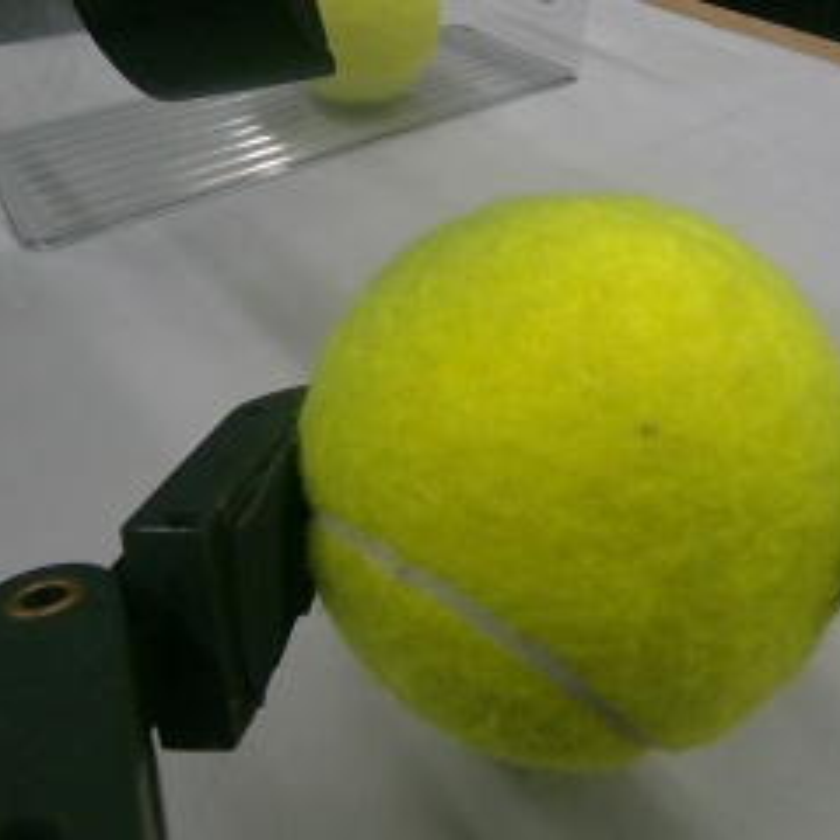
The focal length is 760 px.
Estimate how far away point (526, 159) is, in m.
0.290
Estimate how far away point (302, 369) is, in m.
0.197
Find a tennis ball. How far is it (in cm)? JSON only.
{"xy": [586, 467], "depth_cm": 5.5}
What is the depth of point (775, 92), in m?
0.352
